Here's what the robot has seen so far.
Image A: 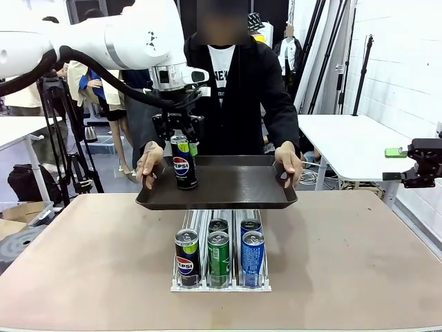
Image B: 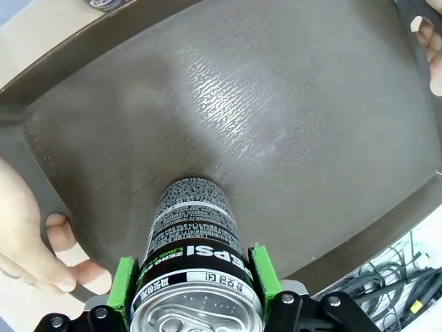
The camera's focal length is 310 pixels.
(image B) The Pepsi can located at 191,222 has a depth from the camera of 6 in.
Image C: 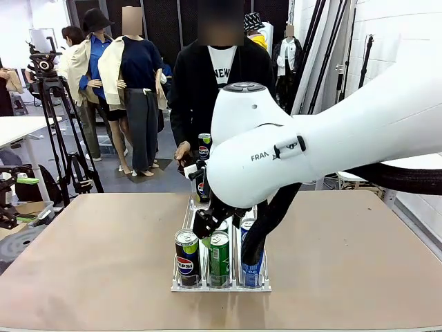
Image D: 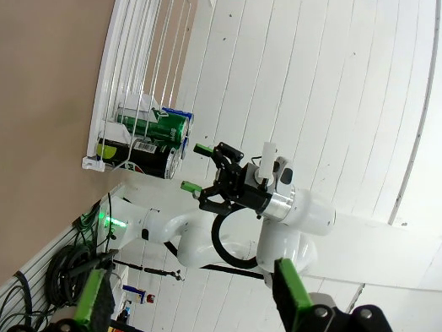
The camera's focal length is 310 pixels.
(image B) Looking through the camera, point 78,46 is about 7 in away.
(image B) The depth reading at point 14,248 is 6 in.
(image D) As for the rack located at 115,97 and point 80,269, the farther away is point 80,269.
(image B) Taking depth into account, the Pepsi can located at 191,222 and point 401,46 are 10 in apart.
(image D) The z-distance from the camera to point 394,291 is 92 in.
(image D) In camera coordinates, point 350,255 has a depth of 89 in.
